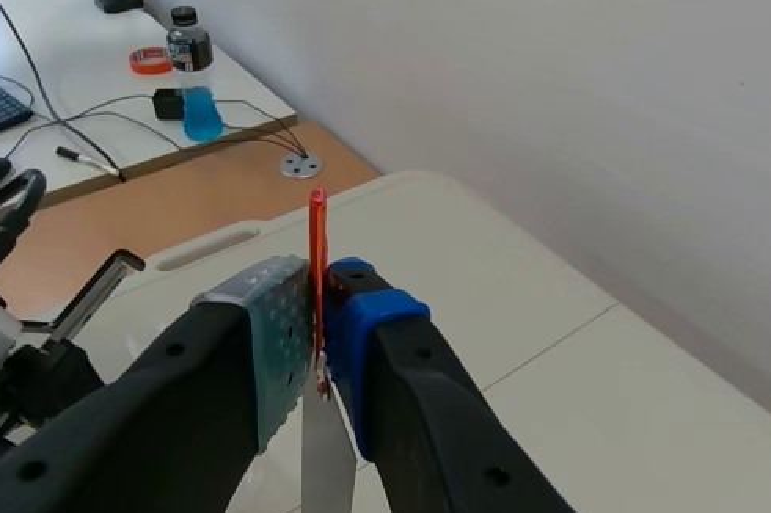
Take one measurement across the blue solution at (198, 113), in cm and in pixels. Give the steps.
Actual size ≈ 9.3 cm
Edge pixels: (190, 88), (208, 140)
Apparent size = √((208 − 190)² + (140 − 88)²) = 55 px
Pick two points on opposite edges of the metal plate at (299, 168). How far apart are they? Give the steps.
Actual size ≈ 7.3 cm
Edge pixels: (280, 169), (322, 163)
Apparent size = √((322 − 280)² + (169 − 163)²) = 42 px
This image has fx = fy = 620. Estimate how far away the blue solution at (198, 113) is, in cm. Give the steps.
Distance = focal length × actual size ÷ apparent size = 620 × 9.3 ÷ 55 = 104.8 cm
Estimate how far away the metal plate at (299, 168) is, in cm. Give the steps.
Distance = focal length × actual size ÷ apparent size = 620 × 7.3 ÷ 42 = 107.8 cm
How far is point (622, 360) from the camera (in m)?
0.51
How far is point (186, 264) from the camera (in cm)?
57.8
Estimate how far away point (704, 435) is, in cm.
46.4
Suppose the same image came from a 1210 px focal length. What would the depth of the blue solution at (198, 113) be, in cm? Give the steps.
Distance = focal length × actual size ÷ apparent size = 1210 × 9.3 ÷ 55 = 204.6 cm
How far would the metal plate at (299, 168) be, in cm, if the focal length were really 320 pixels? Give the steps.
Distance = focal length × actual size ÷ apparent size = 320 × 7.3 ÷ 42 = 55.6 cm
